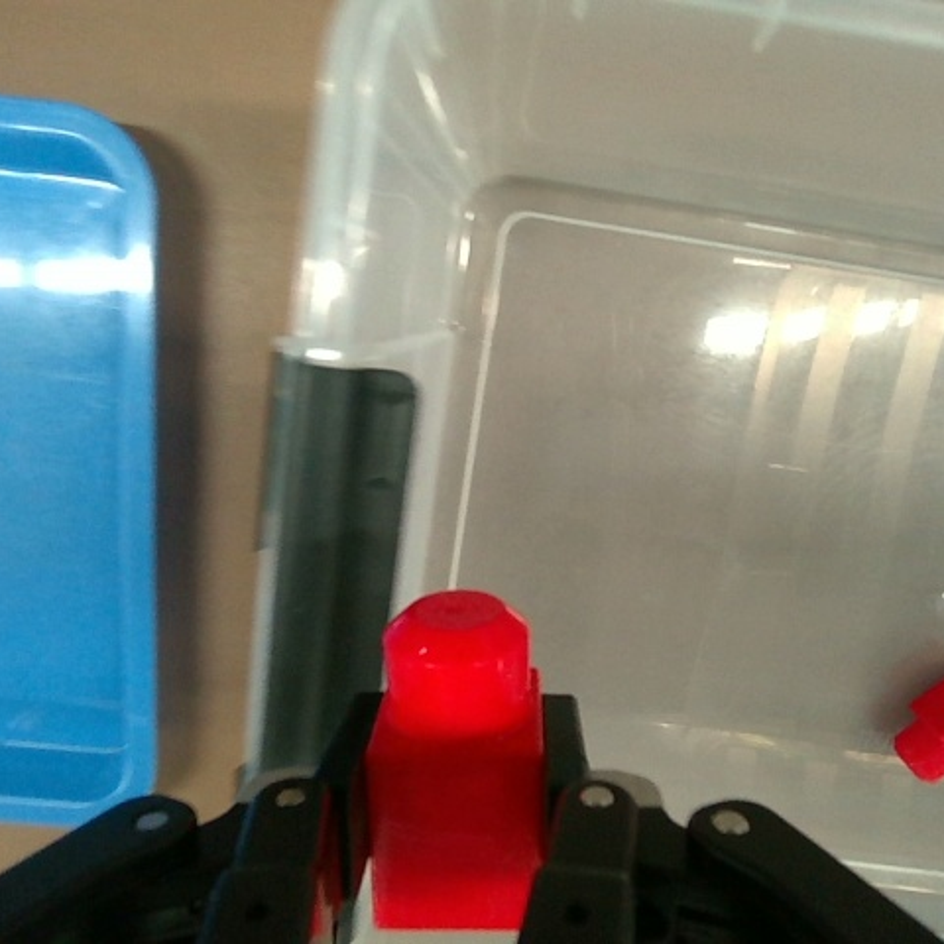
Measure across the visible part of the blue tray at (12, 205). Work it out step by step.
Actual span ≈ 32.3 cm
Edges: (14, 101), (14, 819)
Apparent span = 819 - 101 = 718 px
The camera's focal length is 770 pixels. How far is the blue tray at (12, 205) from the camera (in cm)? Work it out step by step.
Depth = focal length * actual span / apparent span = 770 * 32.3 / 718 = 34.6 cm
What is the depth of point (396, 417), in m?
0.19
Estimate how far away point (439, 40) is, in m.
0.19
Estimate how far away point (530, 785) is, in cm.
13.0
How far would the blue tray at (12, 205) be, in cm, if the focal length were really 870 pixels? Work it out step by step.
Depth = focal length * actual span / apparent span = 870 * 32.3 / 718 = 39.1 cm
